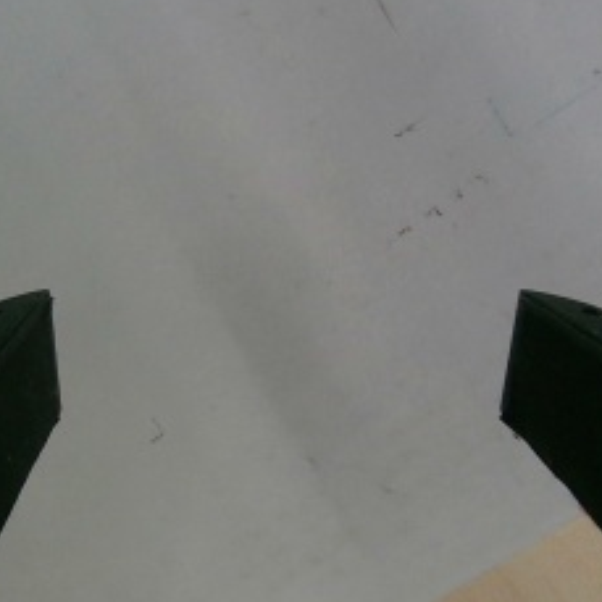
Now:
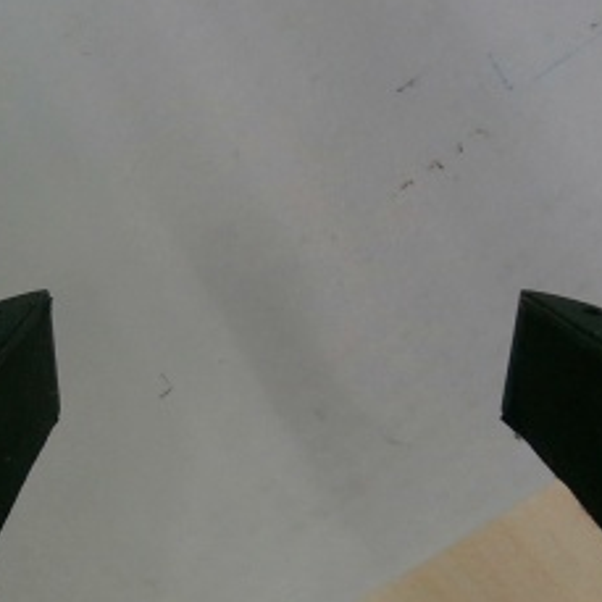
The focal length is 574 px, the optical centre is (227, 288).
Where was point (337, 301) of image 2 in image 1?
[333, 346]
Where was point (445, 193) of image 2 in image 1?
[444, 239]
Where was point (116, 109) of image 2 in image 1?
[114, 152]
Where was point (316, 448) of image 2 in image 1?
[311, 493]
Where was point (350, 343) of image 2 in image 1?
[346, 388]
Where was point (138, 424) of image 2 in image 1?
[132, 466]
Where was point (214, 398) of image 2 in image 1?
[208, 441]
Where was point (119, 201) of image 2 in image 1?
[115, 244]
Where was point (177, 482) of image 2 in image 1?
[171, 525]
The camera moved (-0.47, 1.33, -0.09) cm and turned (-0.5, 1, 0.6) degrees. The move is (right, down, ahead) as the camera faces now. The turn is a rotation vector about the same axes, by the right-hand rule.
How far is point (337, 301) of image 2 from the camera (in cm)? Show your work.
In image 1: (333, 346)
Lens distortion: small
With the camera's turn undone = (333, 346) rotated by (0.5, -1, -0.6) degrees = (323, 340)
Disparity in y = 340 − 301 = 39 px
Pixels from centre = 340 − 288 = 52 px
Depth = (focal length × move down − pixels from centre × move ahead) / disparity = (574 × 1.33 − 52 × (-0.09)) / 39 = (763.42 − (-4.68)) / 39 = 768.1 / 39 = 19.7 cm
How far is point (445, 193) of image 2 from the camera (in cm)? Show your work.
In image 1: (444, 239)
Lens distortion: small
With the camera's turn undone = (444, 239) rotated by (0.5, -1, -0.6) degrees = (432, 232)
Disparity in y = 232 − 193 = 39 px
Pixels from centre = 232 − 288 = -56 px
Depth = (focal length × move down − pixels from centre × move ahead) / disparity = (574 × 1.33 − (-56) × (-0.09)) / 39 = (763.42 − 5.04) / 39 = 758.38 / 39 = 19.4 cm
